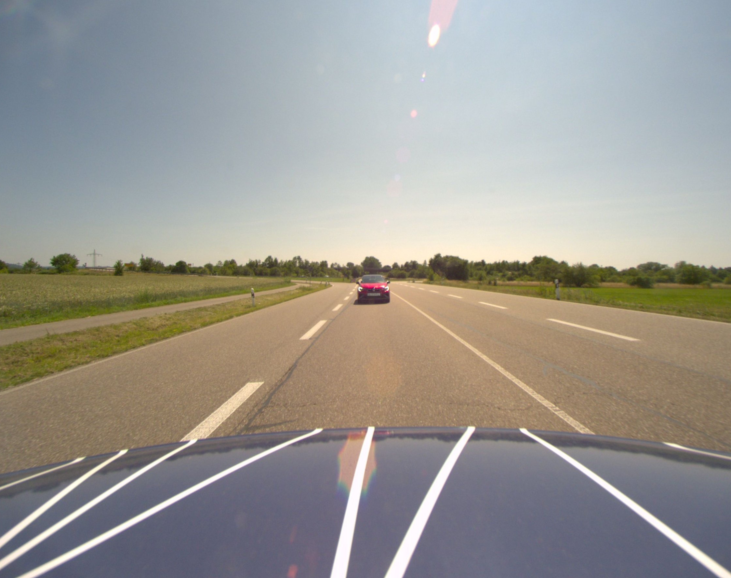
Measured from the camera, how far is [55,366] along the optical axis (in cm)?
673

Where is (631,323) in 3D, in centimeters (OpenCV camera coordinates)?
(778, 101, 850)

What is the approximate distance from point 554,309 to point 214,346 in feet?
40.9

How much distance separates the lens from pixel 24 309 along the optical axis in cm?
1361

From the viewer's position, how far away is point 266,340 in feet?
26.4

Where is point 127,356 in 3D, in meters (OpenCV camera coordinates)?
(-5.40, 1.53, 6.91)

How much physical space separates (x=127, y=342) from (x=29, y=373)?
2.87m

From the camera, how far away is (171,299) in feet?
66.4

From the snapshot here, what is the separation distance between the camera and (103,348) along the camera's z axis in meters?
8.20

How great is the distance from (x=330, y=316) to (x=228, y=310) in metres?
7.39

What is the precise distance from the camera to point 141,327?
1069cm

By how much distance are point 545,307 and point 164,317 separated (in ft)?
53.2

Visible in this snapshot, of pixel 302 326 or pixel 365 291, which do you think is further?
pixel 365 291

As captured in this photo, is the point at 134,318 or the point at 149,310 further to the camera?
the point at 149,310

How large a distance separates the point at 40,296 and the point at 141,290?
17.9ft

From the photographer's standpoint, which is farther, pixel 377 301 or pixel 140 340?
pixel 377 301

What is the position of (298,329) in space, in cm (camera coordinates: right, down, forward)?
(-212, 127, 948)

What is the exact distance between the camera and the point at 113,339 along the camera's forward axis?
30.1 feet

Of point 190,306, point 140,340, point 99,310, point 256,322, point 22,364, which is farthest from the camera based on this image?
point 190,306

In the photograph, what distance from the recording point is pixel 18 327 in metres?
10.7

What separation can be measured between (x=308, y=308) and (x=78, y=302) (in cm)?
1054

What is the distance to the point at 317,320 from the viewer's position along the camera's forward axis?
11.2 meters

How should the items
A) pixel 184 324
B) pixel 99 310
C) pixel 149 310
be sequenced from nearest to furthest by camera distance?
pixel 184 324 → pixel 99 310 → pixel 149 310
